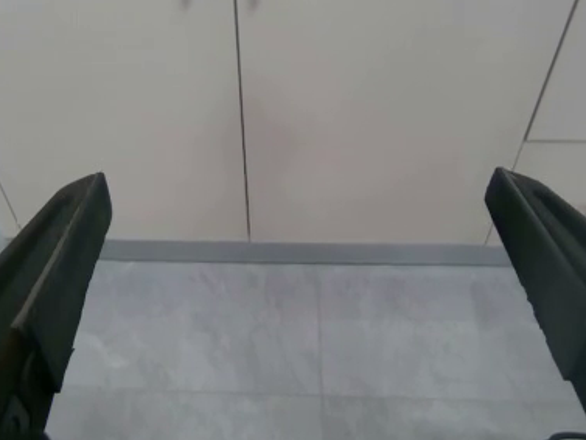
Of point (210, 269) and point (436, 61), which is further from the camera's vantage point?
point (210, 269)

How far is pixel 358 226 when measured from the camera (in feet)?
2.96

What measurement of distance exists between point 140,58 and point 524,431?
810 millimetres

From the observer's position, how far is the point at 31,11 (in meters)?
0.62

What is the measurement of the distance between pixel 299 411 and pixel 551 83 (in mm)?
623

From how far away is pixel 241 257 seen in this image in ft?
3.30

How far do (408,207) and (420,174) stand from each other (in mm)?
72

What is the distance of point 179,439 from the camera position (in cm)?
79.1

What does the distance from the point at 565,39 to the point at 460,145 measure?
19.4cm

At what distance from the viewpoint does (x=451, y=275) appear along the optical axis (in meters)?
1.01

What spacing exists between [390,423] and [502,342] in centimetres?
26.2

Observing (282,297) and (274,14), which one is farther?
(282,297)

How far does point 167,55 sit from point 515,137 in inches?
20.63

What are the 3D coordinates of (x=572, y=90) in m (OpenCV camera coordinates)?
(0.391, -0.181, 0.719)

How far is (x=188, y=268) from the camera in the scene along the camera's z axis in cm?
100.1

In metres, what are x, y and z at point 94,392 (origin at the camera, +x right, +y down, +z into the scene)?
(-0.337, 0.292, 0.838)

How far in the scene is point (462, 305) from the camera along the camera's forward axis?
38.08 inches

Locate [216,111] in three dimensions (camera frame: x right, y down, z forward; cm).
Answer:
(-11.1, -15.9, 73.1)

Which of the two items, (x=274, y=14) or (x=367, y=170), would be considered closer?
(x=274, y=14)

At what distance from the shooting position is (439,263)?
101.8 cm

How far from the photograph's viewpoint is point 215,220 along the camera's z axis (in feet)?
2.90
